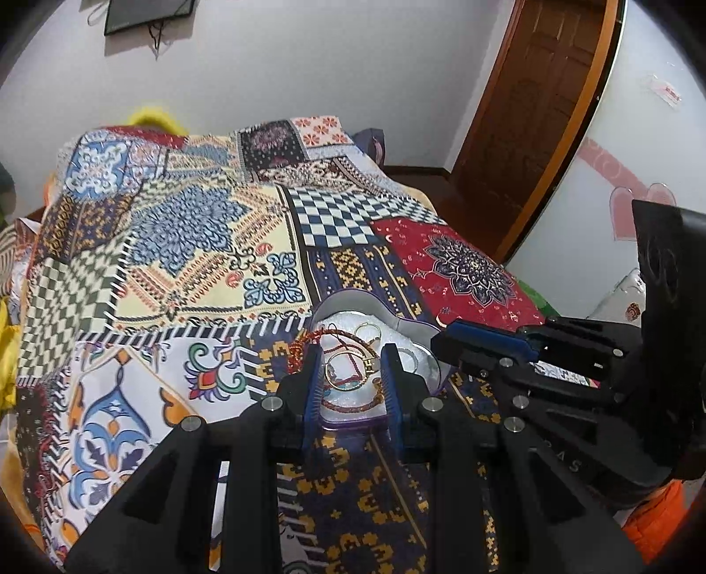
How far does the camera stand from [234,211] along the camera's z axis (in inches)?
9.75

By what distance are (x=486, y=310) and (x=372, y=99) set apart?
1501 mm

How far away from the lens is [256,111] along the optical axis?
1046 mm

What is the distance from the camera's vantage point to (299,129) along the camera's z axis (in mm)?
582

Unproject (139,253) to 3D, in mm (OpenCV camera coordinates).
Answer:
(-198, -28, 191)

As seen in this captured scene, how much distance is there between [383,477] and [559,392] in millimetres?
115

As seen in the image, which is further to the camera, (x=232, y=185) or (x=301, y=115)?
(x=301, y=115)

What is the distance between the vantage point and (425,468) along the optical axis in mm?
140

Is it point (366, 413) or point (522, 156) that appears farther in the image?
point (522, 156)

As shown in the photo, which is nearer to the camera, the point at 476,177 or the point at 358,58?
the point at 358,58

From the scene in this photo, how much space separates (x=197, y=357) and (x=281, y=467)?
93 mm

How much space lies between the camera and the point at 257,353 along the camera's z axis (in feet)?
0.595

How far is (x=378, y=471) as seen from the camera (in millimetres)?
139

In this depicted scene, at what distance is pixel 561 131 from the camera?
1071 mm

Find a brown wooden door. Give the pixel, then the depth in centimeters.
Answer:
(534, 110), 117.4 centimeters

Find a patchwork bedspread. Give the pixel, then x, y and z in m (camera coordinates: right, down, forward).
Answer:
(198, 230), at (-0.146, -0.051, 0.223)

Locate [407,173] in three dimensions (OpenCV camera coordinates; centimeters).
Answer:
(40.2, -83.0, 189.7)

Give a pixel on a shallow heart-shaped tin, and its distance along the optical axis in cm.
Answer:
(410, 329), 18.8 cm

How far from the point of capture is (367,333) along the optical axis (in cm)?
18.8

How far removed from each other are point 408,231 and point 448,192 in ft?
6.092
